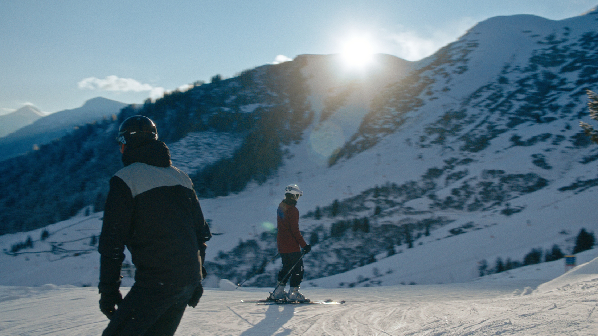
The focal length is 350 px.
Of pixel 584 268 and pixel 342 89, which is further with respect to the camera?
pixel 342 89

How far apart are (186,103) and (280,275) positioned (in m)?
51.2

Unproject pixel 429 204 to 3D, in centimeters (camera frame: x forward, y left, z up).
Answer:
(2574, -955, -269)

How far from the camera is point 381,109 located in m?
47.3

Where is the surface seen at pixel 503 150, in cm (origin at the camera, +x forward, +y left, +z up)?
(3132, -1845, 162)

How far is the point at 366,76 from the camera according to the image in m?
58.2

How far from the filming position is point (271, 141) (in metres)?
44.8

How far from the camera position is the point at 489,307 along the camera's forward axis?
4.66 metres

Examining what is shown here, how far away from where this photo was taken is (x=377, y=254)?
20305 millimetres

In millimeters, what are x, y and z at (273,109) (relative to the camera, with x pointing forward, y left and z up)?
(52347, 3781, 8727)

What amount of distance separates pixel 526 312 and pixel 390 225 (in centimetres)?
2014

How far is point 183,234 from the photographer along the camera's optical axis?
2.15 m

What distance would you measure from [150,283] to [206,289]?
7333 millimetres

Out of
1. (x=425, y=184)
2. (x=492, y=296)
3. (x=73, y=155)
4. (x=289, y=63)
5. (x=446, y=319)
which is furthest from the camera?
(x=289, y=63)

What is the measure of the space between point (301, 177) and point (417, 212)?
14.6 meters

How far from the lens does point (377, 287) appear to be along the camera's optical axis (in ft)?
30.5

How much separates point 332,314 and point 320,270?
14.9m

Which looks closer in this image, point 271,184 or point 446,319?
point 446,319

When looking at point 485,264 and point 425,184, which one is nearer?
point 485,264

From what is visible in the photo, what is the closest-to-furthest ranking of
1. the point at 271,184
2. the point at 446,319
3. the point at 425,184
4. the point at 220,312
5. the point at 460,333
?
the point at 460,333
the point at 446,319
the point at 220,312
the point at 425,184
the point at 271,184

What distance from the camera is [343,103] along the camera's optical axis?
51.9 m

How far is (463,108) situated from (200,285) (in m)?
43.7

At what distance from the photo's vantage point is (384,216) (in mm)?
24645
